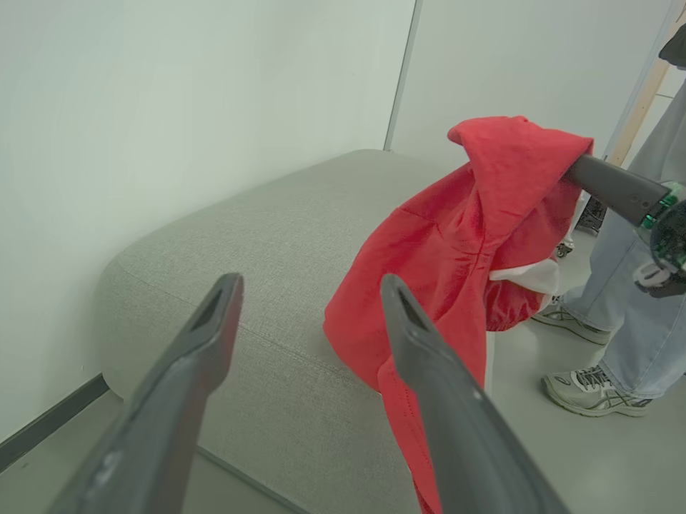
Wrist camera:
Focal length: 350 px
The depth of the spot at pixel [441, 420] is 0.08 metres.
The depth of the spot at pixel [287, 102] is 0.85 metres.
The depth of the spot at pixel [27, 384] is 0.46 metres.
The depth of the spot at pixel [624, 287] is 0.92 metres.
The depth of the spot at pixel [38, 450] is 0.49 metres.
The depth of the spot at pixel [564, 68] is 1.27 metres.
